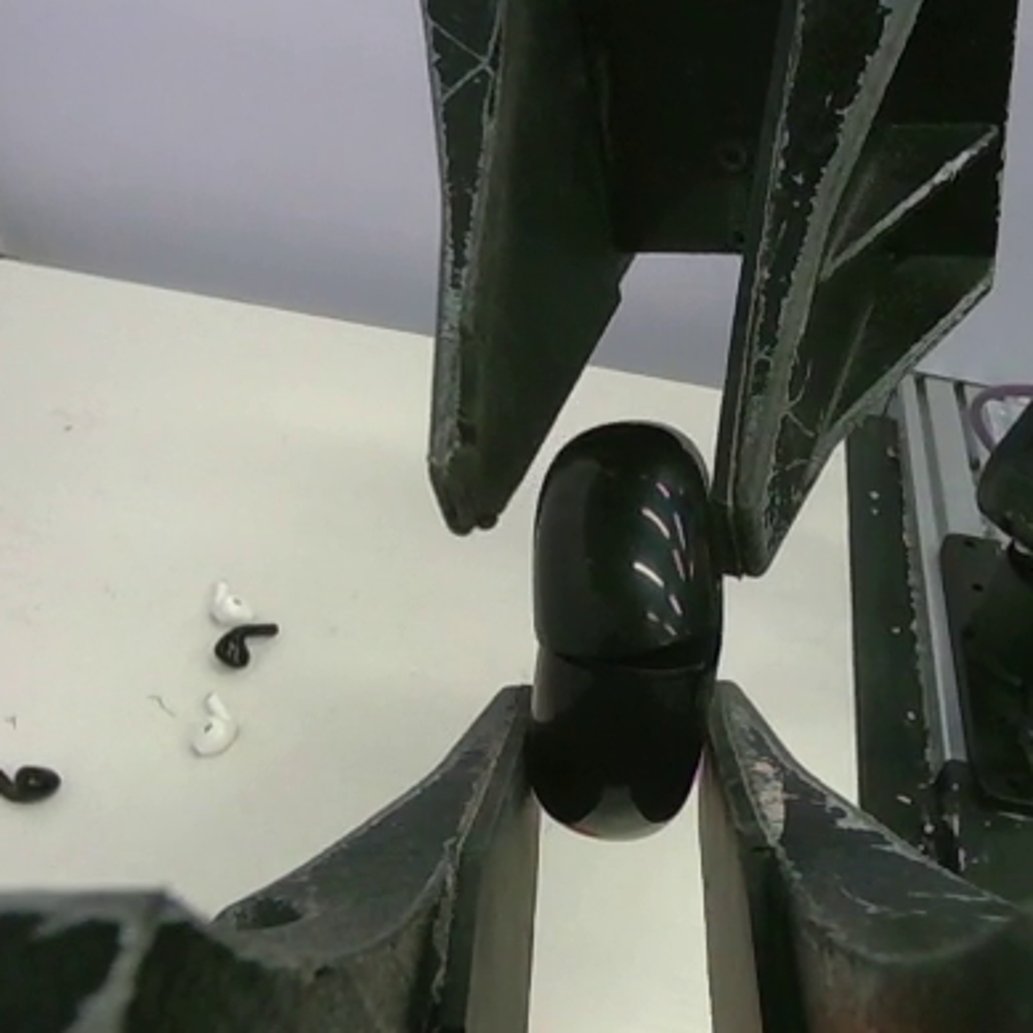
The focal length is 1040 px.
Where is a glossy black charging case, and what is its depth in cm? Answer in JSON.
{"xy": [625, 598], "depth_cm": 11.9}
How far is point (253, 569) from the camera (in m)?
0.520
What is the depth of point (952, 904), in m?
0.074
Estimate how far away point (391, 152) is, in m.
0.726
